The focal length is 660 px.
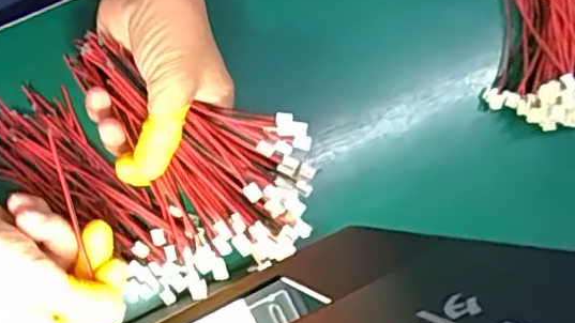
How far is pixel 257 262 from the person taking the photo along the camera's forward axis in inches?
13.31

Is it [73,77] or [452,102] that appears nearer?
[73,77]

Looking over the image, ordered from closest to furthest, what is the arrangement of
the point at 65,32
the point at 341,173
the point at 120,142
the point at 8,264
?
1. the point at 8,264
2. the point at 120,142
3. the point at 65,32
4. the point at 341,173

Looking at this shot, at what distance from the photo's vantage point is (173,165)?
0.331m

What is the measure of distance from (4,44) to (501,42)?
1.024 ft

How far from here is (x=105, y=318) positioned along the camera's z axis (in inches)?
12.45

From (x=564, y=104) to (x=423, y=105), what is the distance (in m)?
0.077

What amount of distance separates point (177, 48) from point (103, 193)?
0.105 meters

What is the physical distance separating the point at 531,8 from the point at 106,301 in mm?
318

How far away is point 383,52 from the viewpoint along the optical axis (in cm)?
43.6

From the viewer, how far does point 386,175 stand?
17.08 inches

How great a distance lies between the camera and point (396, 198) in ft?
1.428

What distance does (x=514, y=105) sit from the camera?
446 mm

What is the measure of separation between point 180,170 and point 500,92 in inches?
8.72

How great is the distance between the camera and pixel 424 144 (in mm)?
442

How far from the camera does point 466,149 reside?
0.449m

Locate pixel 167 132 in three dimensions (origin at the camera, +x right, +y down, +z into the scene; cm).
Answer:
(-5.8, -1.4, 31.8)

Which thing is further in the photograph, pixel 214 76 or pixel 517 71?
pixel 517 71

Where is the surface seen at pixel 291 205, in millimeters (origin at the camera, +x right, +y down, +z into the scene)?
(1, 22, 341)

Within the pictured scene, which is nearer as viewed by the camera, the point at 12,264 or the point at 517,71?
the point at 12,264

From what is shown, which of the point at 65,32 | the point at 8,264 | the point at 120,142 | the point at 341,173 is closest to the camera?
the point at 8,264

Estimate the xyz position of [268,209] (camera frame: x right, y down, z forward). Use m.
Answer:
(-0.011, 0.024, 0.344)

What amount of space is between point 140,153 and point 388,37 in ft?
0.627
